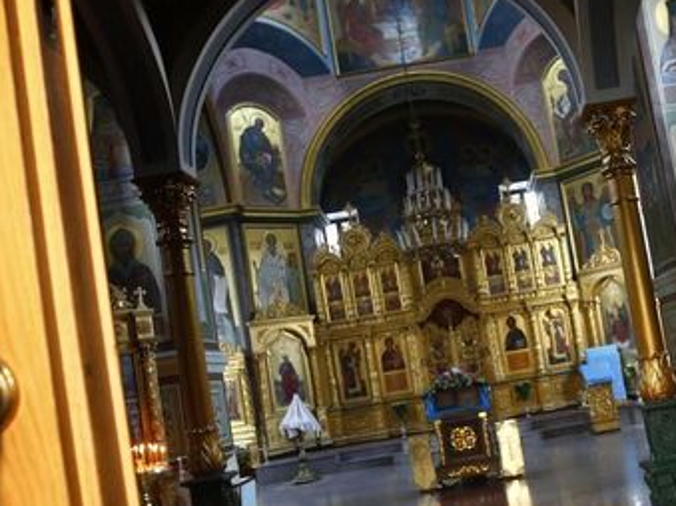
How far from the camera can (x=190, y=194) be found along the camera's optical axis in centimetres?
670

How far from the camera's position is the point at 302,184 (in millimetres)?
22711

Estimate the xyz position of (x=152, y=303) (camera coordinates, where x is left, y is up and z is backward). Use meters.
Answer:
(2.55, -0.73, -12.41)

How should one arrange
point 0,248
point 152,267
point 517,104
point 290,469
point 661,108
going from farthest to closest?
point 517,104 → point 290,469 → point 152,267 → point 661,108 → point 0,248

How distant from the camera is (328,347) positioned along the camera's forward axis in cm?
2251

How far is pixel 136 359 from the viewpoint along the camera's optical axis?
10.4 meters

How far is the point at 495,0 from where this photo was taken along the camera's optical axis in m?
21.3

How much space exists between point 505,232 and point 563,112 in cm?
350

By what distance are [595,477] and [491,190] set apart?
14982mm

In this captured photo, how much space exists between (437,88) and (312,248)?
5.46m

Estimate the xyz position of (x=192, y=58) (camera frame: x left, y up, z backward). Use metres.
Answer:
(1.08, 1.47, -6.80)

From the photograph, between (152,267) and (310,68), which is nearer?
(152,267)

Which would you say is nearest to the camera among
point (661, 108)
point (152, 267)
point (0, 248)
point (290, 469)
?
point (0, 248)

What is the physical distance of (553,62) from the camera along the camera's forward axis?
854 inches

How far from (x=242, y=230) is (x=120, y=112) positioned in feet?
48.6

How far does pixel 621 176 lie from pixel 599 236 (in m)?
16.1

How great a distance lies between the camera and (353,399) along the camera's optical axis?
2245 cm

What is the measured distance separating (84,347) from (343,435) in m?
21.7

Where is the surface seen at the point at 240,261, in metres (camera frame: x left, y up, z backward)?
(2.31, -0.24, -21.24)

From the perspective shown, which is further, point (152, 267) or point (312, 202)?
point (312, 202)

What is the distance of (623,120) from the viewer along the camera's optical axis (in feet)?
19.6

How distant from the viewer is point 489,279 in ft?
73.6

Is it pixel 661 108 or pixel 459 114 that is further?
pixel 459 114
